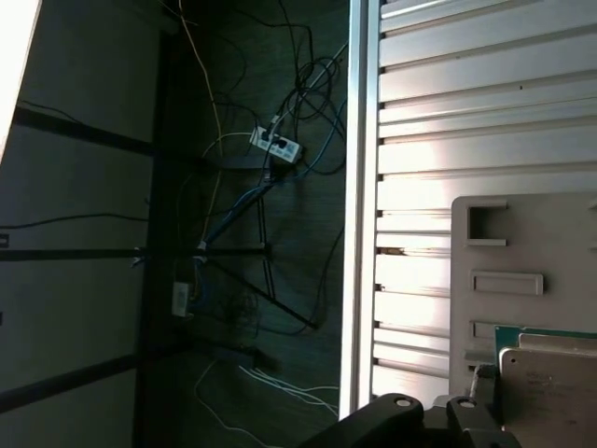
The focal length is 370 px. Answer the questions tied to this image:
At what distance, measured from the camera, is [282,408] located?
1.299m

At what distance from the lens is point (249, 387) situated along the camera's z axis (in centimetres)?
134.8

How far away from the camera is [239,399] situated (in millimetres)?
1361

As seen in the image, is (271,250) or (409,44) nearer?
(409,44)

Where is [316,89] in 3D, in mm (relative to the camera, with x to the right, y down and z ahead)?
(65, -477, 1255)

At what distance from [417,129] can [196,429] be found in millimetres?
1521

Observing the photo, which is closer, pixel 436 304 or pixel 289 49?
pixel 436 304

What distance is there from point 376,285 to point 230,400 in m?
1.212

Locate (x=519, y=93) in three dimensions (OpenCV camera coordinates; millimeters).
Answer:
(193, -118, 319)

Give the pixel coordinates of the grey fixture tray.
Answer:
(522, 243)

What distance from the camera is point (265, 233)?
1.308m

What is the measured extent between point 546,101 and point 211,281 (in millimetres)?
1283

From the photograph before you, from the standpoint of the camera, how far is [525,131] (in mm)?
315

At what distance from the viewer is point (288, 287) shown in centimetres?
126.1

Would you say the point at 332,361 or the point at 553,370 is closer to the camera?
the point at 553,370

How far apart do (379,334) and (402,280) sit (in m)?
0.057

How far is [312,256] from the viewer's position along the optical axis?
4.069 feet

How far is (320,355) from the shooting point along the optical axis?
1233 mm
